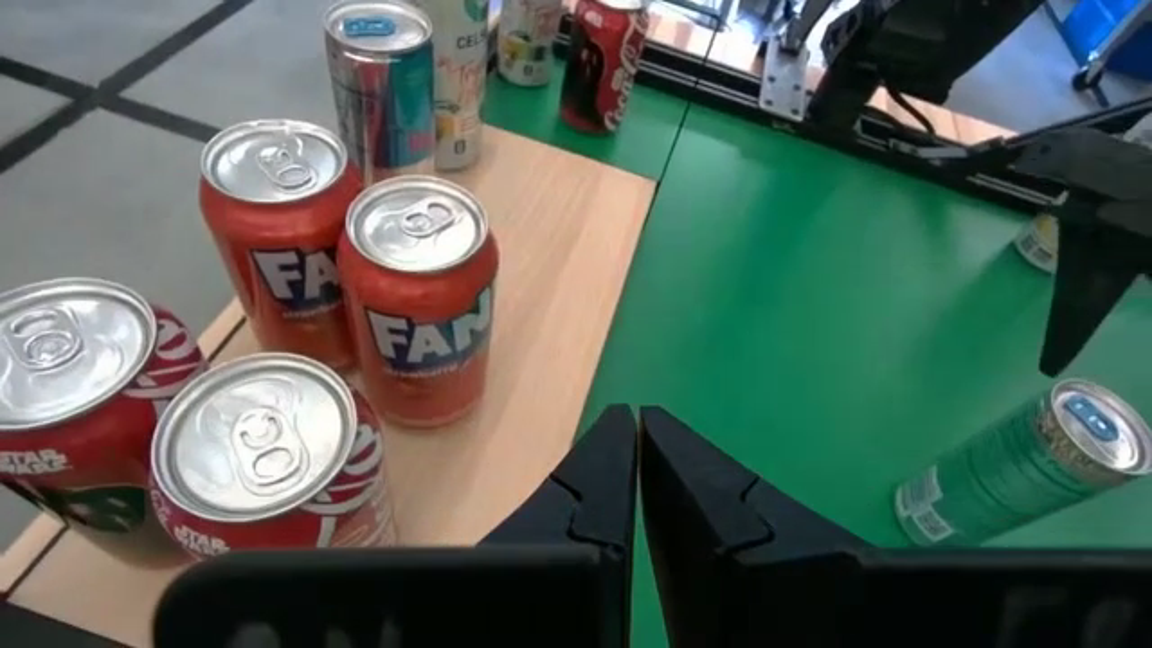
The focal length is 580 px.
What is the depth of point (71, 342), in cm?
16.9
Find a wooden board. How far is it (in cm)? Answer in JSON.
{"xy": [566, 204], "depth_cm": 44.2}
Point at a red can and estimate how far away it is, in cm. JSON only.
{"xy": [101, 357], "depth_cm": 17.0}
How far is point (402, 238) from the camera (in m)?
0.225
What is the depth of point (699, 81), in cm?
67.2
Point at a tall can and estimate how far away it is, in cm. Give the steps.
Position in the image: (418, 245)
Edge pixels: (348, 301), (494, 301)
Apparent size = 494 - 348 = 146 px
Actual size ~ 5.8 cm
Depth = focal length * actual size / apparent size = 580 * 5.8 / 146 = 23.0 cm
